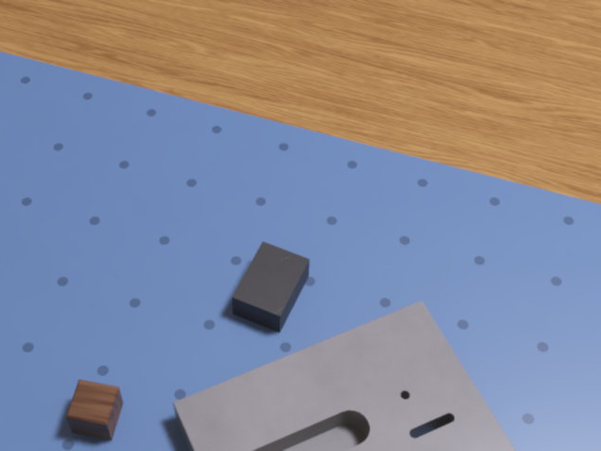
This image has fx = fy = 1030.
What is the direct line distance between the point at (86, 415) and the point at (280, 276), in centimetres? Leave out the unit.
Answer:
15
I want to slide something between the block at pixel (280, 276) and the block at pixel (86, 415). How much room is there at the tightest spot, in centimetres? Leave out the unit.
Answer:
9
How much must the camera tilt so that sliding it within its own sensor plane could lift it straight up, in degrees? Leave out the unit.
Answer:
55
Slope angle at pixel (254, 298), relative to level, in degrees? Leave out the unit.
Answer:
0
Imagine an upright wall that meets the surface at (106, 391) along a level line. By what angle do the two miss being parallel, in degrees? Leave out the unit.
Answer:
89
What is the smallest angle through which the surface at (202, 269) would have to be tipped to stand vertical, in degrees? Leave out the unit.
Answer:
90
